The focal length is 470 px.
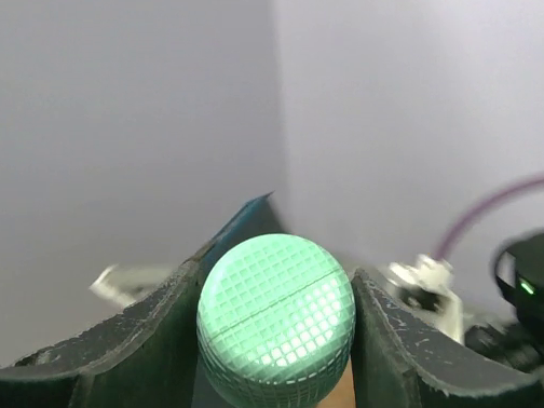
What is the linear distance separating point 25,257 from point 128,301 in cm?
20.0

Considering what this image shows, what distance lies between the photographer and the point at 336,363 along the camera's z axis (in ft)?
0.351

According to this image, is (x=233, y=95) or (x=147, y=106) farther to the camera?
(x=233, y=95)

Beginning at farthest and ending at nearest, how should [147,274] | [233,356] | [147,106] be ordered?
[147,106] → [147,274] → [233,356]

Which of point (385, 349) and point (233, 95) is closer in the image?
point (385, 349)

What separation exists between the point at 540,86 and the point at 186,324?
753 millimetres

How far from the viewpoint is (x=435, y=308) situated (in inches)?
11.85

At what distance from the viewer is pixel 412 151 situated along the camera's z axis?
0.885 metres

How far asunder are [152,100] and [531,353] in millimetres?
685

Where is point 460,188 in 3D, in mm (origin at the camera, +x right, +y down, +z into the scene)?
(352, -29, 850)

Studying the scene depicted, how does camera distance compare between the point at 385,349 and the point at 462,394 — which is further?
the point at 385,349

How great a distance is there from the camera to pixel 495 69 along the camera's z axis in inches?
28.57

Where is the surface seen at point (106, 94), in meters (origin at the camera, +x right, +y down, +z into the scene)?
(-0.255, -0.169, 0.742)

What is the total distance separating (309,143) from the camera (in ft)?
3.432

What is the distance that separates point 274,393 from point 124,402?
4.1 cm

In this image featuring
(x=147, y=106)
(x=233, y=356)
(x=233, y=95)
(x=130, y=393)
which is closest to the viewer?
(x=130, y=393)

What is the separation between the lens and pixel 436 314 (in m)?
0.302

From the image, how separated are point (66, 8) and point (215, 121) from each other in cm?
32.6

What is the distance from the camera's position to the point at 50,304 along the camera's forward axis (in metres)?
0.746

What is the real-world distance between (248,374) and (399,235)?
0.932 m

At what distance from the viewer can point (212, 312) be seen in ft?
0.357

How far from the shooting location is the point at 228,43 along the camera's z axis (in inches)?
35.52

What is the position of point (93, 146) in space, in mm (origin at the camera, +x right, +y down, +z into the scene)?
(-276, -89, 743)
